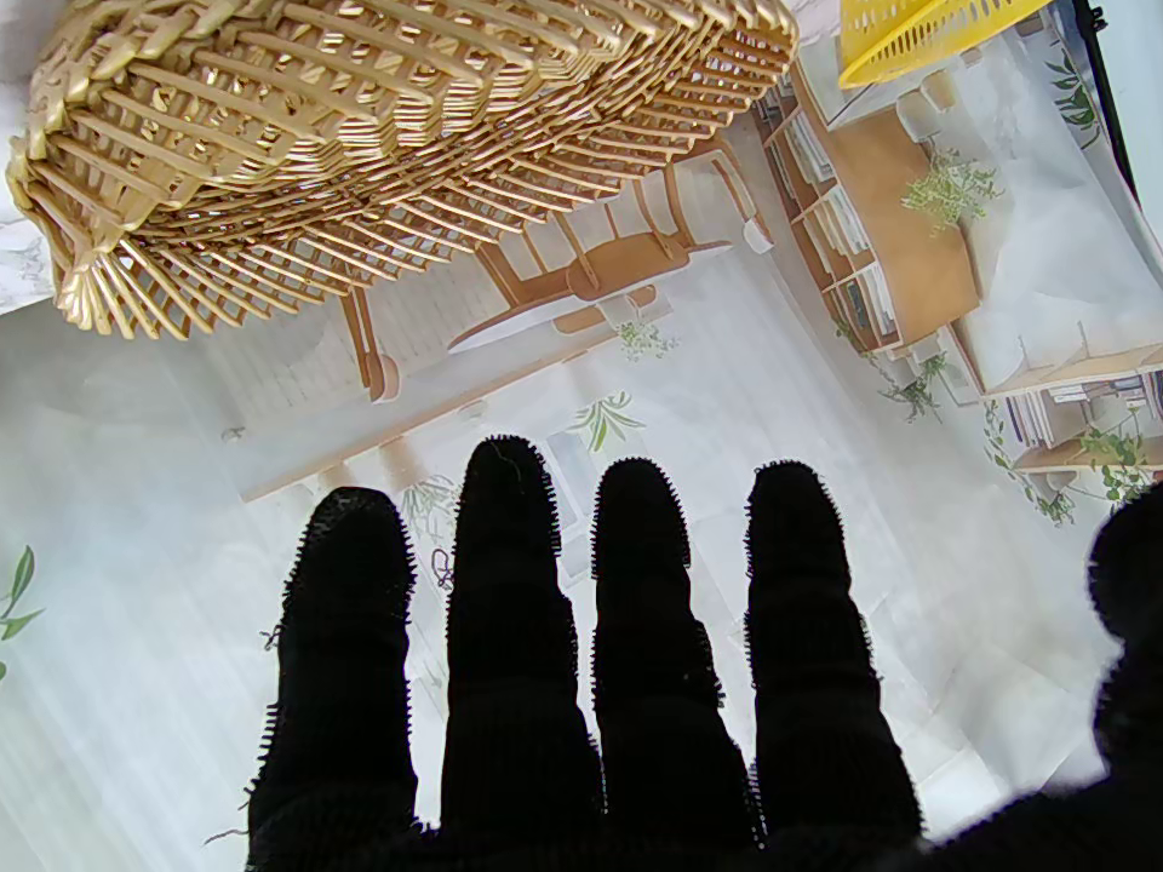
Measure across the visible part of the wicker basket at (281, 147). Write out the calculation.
Actual span ≈ 29.4 cm
Opposite edges: (9, 169), (649, 169)
Apparent span = 649 - 9 = 640 px
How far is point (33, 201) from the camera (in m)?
0.205
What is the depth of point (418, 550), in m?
0.657
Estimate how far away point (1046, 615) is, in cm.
104.6
